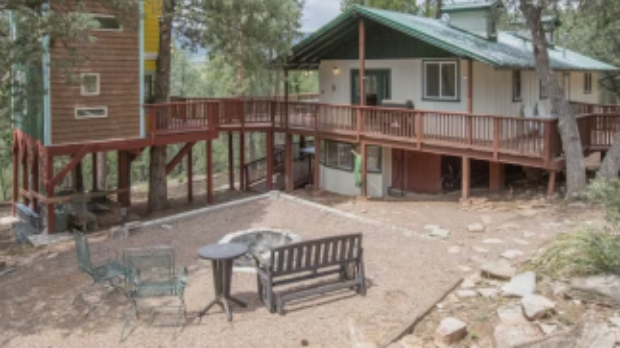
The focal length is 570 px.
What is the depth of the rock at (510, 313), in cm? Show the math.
Opposite edges: (496, 315), (524, 315)
Physical span: about 31.8 cm
Span in pixels = 524 - 496 = 28 px
Distance from the camera = focal length * physical span / span in pixels = 570 * 31.8 / 28 = 647.4 cm
